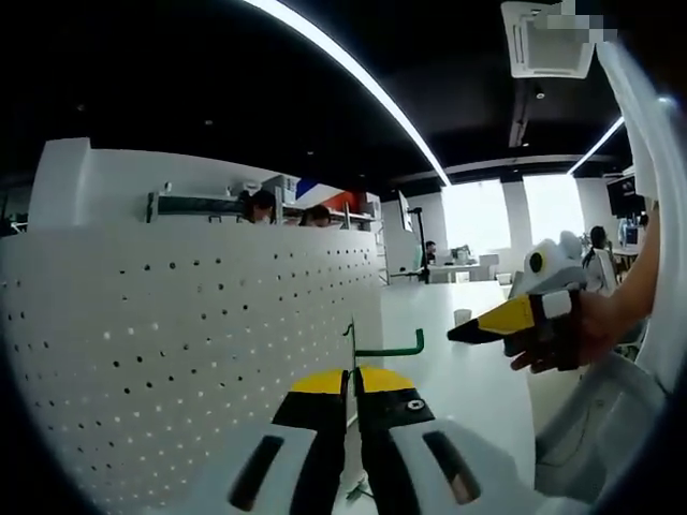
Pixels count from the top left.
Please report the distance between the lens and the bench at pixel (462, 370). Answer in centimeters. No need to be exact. roughly 49cm
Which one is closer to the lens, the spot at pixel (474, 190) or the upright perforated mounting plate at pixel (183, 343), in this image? the upright perforated mounting plate at pixel (183, 343)
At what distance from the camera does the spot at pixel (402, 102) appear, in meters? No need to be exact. roughly 2.40m
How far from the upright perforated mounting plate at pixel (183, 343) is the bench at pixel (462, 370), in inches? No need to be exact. roughly 24in
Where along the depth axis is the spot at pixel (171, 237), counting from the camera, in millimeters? roughly 159mm
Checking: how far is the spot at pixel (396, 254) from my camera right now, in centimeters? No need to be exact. roughly 538cm
